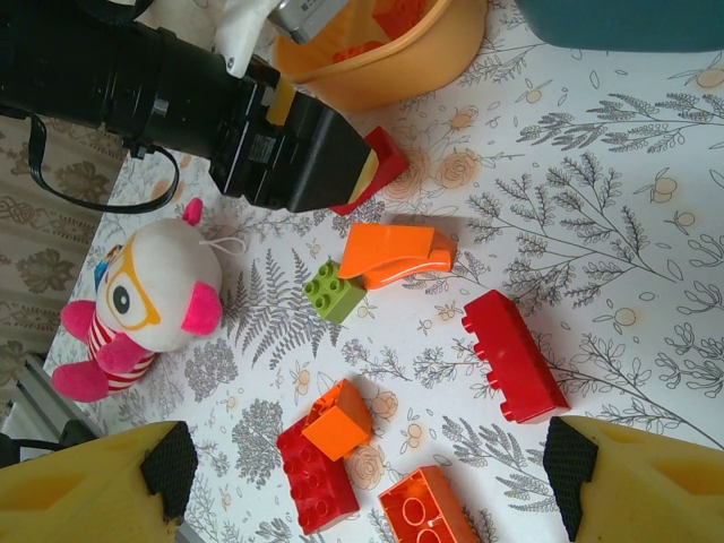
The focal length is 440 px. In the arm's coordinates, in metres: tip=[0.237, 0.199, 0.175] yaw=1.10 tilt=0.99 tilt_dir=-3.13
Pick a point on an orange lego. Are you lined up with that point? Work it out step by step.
Orange lego: at (337, 427)
Going straight down, the gripper lands at: (562, 444)
Error right in the image: about -0.120 m
Error up in the image: about 0.013 m
Image right, in the arm's axes = (cos(yaw), sin(yaw)) = (cos(1.10), sin(1.10)) = (0.454, 0.891)
Image up, in the arm's axes = (-sin(yaw), cos(yaw)) = (-0.891, 0.454)
Move = error right * image right + error up * image up = -0.120 * (0.454, 0.891) + 0.013 * (-0.891, 0.454) = (-0.066, -0.101) m
Goal = tip + move = (0.237, 0.199) + (-0.066, -0.101) = (0.171, 0.098) m
Length of the move = sqrt((-0.066)^2 + (-0.101)^2) = 0.121 m
Lined up (within 0.02 m)? 0.121 >= 0.02, so no
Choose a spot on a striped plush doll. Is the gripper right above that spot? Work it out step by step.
Striped plush doll: at (156, 282)
Going straight down, the gripper lands at: (562, 444)
Error right in the image: about -0.261 m
Error up in the image: about 0.124 m
Image right, in the arm's axes = (cos(yaw), sin(yaw)) = (cos(1.10), sin(1.10)) = (0.454, 0.891)
Image up, in the arm's axes = (-sin(yaw), cos(yaw)) = (-0.891, 0.454)
Move = error right * image right + error up * image up = -0.261 * (0.454, 0.891) + 0.124 * (-0.891, 0.454) = (-0.229, -0.176) m
Goal = tip + move = (0.237, 0.199) + (-0.229, -0.176) = (0.008, 0.023) m
Length of the move = sqrt((-0.229)^2 + (-0.176)^2) = 0.289 m
Lined up (within 0.02 m)? 0.289 >= 0.02, so no
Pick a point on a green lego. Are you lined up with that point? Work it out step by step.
Green lego: at (333, 294)
Going straight down, the gripper lands at: (562, 444)
Error right in the image: about -0.127 m
Error up in the image: about 0.099 m
Image right, in the arm's axes = (cos(yaw), sin(yaw)) = (cos(1.10), sin(1.10)) = (0.454, 0.891)
Image up, in the arm's axes = (-sin(yaw), cos(yaw)) = (-0.891, 0.454)
Move = error right * image right + error up * image up = -0.127 * (0.454, 0.891) + 0.099 * (-0.891, 0.454) = (-0.146, -0.068) m
Goal = tip + move = (0.237, 0.199) + (-0.146, -0.068) = (0.091, 0.131) m
Length of the move = sqrt((-0.146)^2 + (-0.068)^2) = 0.161 m
Lined up (within 0.02 m)? 0.161 >= 0.02, so no
